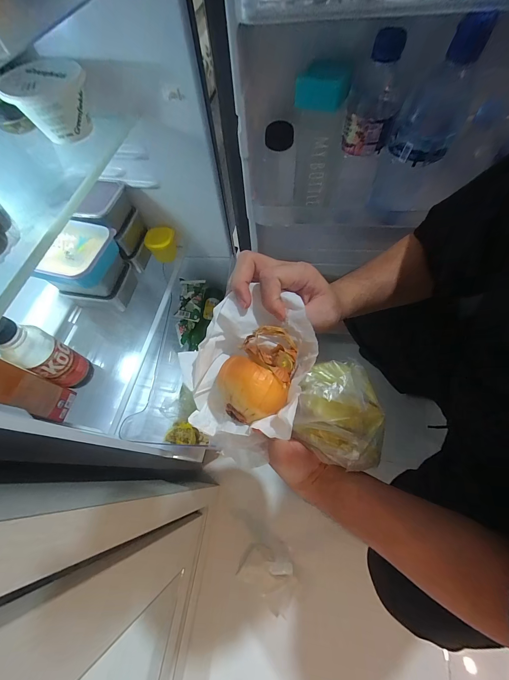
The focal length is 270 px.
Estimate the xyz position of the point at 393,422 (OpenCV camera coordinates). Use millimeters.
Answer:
(366, 218, 718)

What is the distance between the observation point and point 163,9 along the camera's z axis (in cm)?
32.1

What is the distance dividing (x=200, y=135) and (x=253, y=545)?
0.855 meters

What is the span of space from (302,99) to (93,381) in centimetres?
72.6

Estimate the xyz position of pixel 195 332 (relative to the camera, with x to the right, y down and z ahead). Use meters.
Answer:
(-0.165, -0.021, 0.763)

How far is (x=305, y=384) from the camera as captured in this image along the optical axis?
27.0cm

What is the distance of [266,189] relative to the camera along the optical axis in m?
0.467

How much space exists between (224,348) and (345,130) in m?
0.322

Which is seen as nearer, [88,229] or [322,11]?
[322,11]

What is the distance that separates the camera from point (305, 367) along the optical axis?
0.274 m

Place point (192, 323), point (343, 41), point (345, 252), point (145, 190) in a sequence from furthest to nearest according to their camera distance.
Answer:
point (192, 323)
point (345, 252)
point (145, 190)
point (343, 41)

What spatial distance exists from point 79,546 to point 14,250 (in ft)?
1.046

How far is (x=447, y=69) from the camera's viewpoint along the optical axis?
300mm

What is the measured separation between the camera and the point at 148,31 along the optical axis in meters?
0.342

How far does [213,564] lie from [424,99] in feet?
2.947

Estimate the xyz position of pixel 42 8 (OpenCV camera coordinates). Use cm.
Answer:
(-27.1, -42.2, 34.8)

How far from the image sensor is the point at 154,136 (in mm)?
463

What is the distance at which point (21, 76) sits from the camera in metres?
0.372

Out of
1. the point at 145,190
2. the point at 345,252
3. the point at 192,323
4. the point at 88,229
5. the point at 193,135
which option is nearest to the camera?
the point at 193,135

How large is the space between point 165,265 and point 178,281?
65 mm

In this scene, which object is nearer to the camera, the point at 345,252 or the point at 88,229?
the point at 88,229

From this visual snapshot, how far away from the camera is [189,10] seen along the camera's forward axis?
13.41 inches

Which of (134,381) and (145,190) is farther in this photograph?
(134,381)
